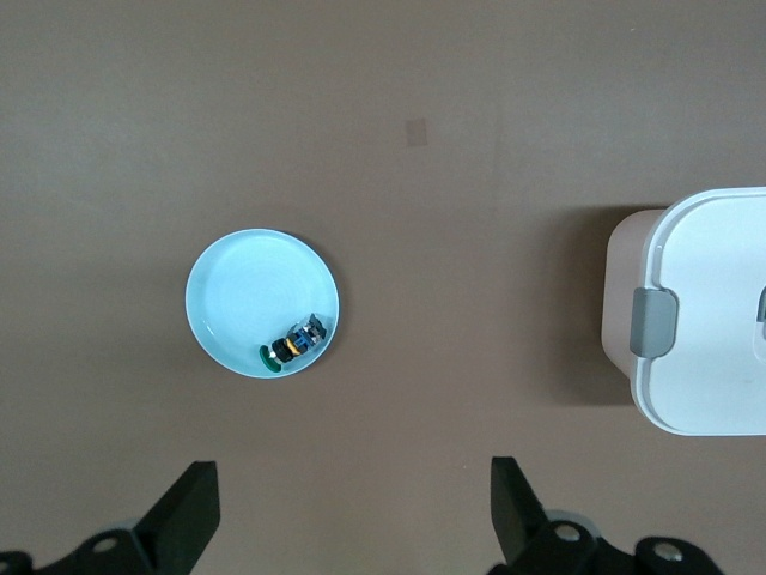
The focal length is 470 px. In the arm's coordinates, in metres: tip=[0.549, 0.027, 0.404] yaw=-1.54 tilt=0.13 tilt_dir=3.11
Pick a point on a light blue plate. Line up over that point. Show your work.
Light blue plate: pixel (259, 280)
Going straight down, the gripper lands at: (380, 271)
Offset right in the picture: about -0.150 m
Offset up in the picture: about -0.008 m
Picture right, in the arm's axes = (cos(yaw), sin(yaw)) = (cos(-1.54), sin(-1.54)) = (0.031, -1.000)
Picture up, in the arm's axes = (-sin(yaw), cos(yaw)) = (1.000, 0.031)
Move = offset right * picture right + offset up * picture up = -0.150 * (0.031, -1.000) + (-0.008) * (1.000, 0.031) = (-0.013, 0.150) m
Goal = tip + move = (0.549, 0.027) + (-0.013, 0.150) = (0.536, 0.177) m
Length of the move = sqrt((-0.013)^2 + 0.150^2) = 0.151 m
Lined up before moving (within 0.02 m)? 0.151 >= 0.02, so no
